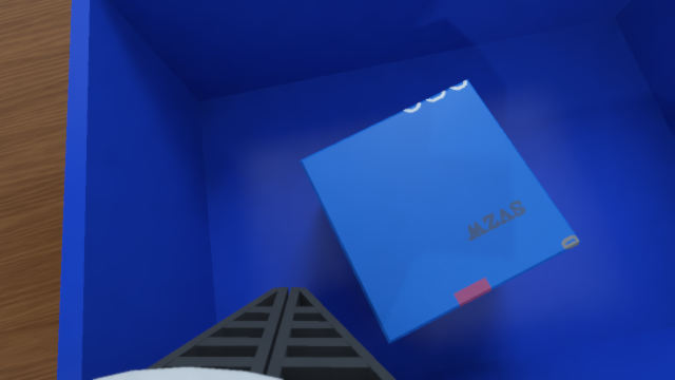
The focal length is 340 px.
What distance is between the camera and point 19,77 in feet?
0.656

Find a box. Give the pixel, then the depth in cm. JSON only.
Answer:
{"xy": [435, 209], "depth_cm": 10.0}

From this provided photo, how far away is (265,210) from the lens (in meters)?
0.165

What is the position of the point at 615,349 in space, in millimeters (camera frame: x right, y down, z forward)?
(104, 60, 126)

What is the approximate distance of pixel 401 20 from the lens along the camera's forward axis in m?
0.153

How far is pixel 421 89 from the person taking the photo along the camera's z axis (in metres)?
0.176

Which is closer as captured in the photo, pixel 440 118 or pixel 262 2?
pixel 440 118

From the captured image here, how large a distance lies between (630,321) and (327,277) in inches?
5.06

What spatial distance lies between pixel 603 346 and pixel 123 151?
0.623 ft

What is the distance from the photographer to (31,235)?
17.3 centimetres

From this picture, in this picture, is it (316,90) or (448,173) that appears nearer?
(448,173)

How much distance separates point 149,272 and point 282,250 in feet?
0.197

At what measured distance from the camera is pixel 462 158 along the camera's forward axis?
0.104 metres

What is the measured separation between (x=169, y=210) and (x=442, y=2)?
0.143 metres

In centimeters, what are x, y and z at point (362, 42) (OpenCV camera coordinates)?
(1.2, -7.0, 16.3)

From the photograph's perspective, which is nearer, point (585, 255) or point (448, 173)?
point (448, 173)

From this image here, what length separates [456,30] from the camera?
6.54 inches

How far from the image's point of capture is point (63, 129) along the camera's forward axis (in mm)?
189

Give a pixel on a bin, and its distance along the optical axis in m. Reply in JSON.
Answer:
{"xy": [312, 75], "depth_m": 0.180}
